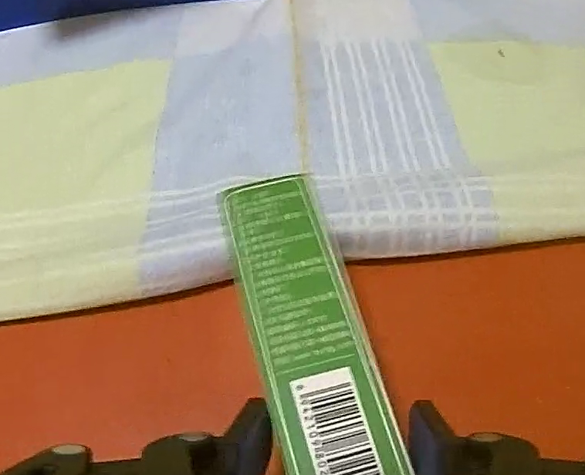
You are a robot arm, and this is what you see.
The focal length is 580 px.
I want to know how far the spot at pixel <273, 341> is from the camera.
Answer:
15.1 cm
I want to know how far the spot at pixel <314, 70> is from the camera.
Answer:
29.8 cm
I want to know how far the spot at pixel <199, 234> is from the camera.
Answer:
24.1 cm
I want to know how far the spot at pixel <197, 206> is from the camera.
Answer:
25.0 cm
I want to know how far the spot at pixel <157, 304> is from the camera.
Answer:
22.7 cm
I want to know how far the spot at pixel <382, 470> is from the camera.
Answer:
12.9 cm
